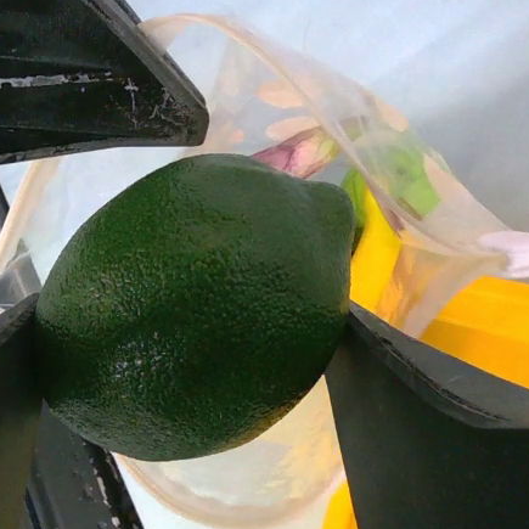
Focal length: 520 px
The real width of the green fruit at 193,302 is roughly 6 centimetres.
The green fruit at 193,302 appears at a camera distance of 10 centimetres.
